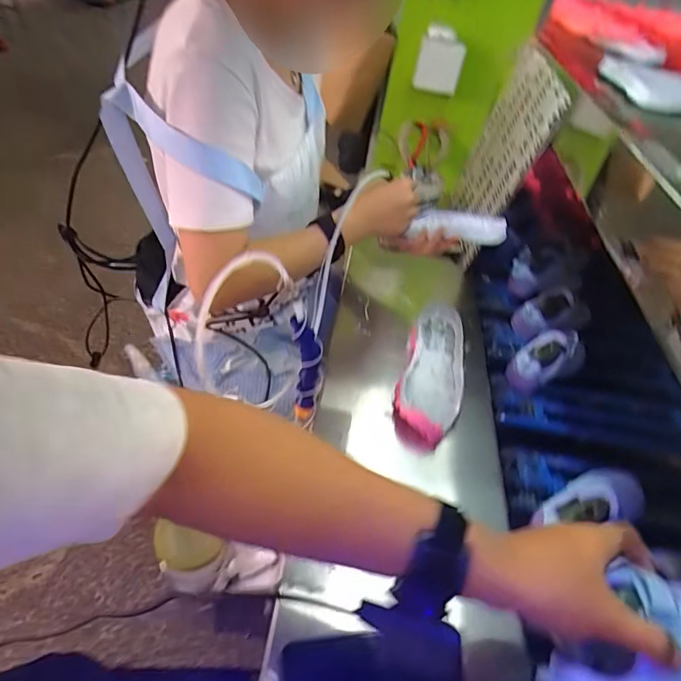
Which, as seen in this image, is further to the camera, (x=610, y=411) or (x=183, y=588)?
(x=183, y=588)

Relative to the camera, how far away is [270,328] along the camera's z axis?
81.4 centimetres

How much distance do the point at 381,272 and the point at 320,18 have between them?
2.236 ft

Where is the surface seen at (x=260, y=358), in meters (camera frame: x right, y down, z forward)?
(-0.139, 0.031, 0.816)

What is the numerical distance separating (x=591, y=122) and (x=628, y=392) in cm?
65.6

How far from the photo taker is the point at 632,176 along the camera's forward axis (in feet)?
3.699

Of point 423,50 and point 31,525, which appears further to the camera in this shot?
point 423,50

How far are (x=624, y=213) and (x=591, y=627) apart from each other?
116.0cm

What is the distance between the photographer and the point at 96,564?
115.7 cm

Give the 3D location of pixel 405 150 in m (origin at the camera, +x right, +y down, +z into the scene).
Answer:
(0.157, -0.461, 1.132)

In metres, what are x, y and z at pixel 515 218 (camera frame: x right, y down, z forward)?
(0.405, -0.283, 1.082)

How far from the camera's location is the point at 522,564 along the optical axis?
310mm

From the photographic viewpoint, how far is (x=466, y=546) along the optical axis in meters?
0.298

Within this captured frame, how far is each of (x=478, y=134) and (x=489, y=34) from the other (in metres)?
0.195

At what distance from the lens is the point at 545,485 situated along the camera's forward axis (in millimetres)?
642

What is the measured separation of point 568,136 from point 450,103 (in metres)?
0.299

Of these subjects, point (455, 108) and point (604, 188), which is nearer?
point (455, 108)

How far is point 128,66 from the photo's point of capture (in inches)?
23.28

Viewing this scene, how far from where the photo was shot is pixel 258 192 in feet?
1.862

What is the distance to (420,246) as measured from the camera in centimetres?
74.4

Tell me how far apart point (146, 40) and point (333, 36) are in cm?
40.6

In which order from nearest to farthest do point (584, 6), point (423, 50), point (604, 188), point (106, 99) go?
1. point (106, 99)
2. point (423, 50)
3. point (584, 6)
4. point (604, 188)

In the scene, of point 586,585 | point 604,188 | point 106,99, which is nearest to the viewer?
point 586,585
